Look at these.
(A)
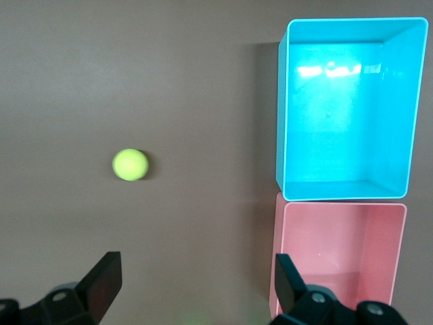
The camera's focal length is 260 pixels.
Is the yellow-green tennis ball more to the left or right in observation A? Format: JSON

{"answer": "left"}

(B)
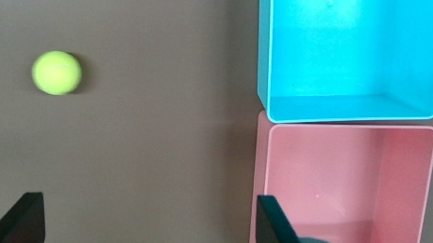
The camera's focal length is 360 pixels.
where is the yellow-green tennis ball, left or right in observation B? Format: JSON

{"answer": "left"}

